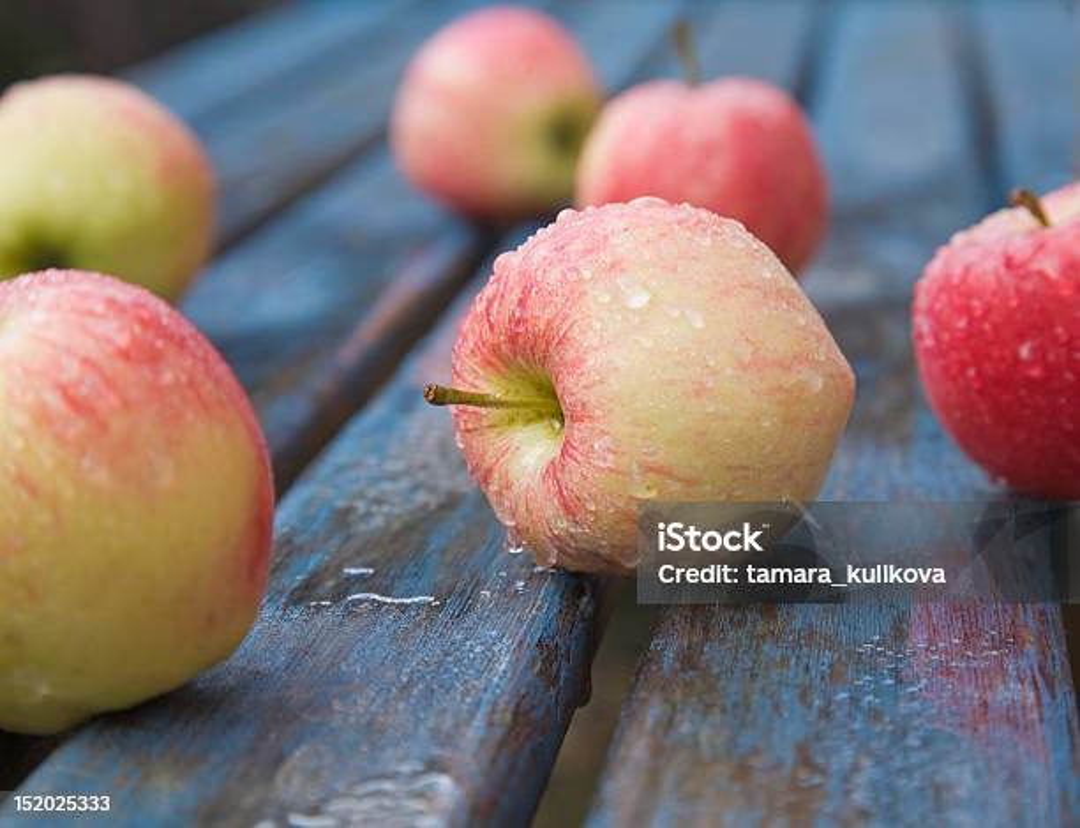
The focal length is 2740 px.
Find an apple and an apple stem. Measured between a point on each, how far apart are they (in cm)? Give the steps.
Apple: pixel (641, 378), depth ≈ 46.5 cm
Apple stem: pixel (486, 399), depth ≈ 49.0 cm
Offset across the image ≈ 2.7 cm
Depth offset = 49.0 − 46.5 = 2.5 cm
Straight-line distance = √(offset across the image² + depth offset²) = √(2.7² + 2.5²) = 3.7 cm
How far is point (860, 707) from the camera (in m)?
0.421
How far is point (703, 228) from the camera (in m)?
0.487
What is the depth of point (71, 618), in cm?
42.2
